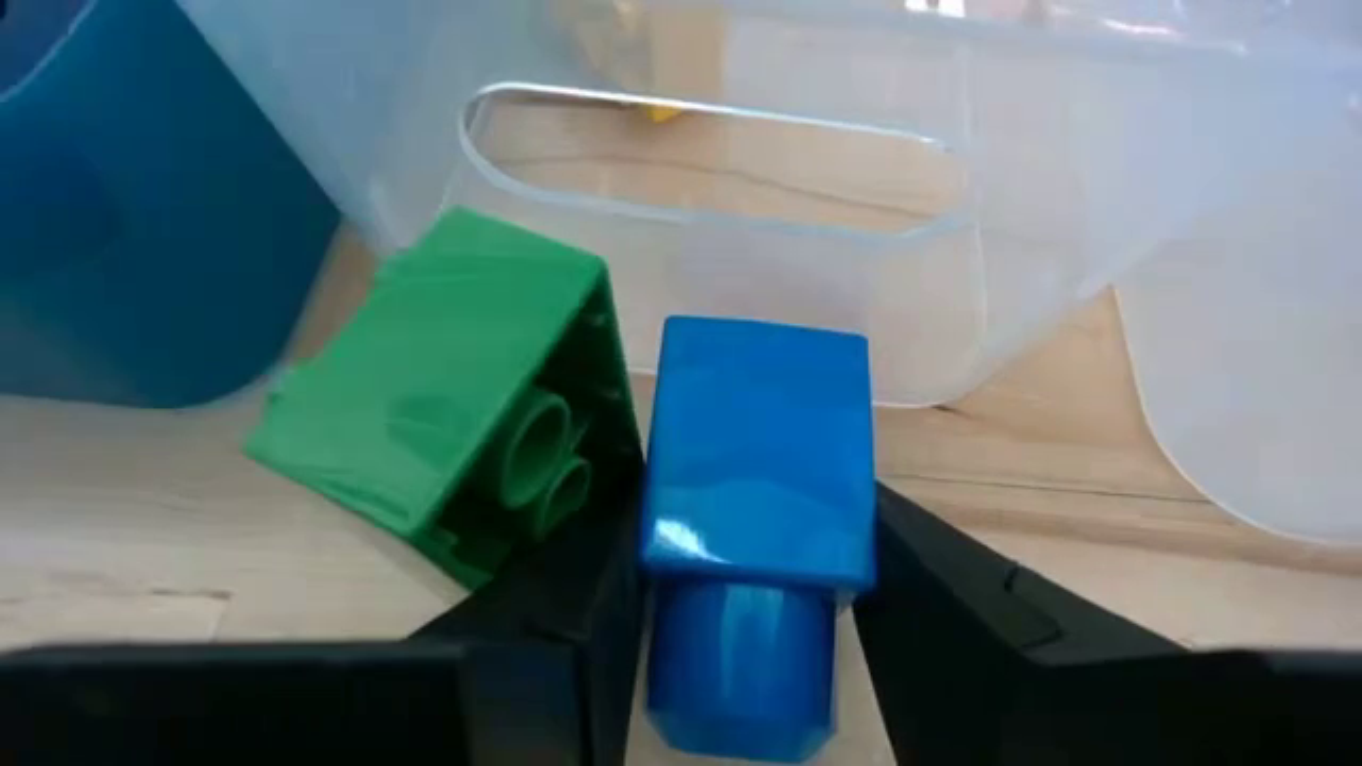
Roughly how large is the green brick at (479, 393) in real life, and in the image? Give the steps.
Physical size ≈ 3.3 cm
Opposite edges: (396, 533), (566, 248)
Size in the image = √((566 − 396)² + (533 − 248)²) = 332 px
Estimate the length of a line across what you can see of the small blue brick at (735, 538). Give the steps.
Physical size ≈ 2.8 cm
Opposite edges: (641, 534), (870, 546)
Size in the image = √((870 − 641)² + (546 − 534)²) = 229 px
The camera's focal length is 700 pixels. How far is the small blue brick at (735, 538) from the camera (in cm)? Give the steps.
Depth = focal length × physical size / size in the image = 700 × 2.8 / 229 = 8.6 cm
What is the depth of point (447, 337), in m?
0.067
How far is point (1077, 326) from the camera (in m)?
0.146
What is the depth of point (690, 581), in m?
0.085
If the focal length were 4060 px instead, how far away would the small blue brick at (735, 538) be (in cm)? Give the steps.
Depth = focal length × physical size / size in the image = 4060 × 2.8 / 229 = 49.6 cm
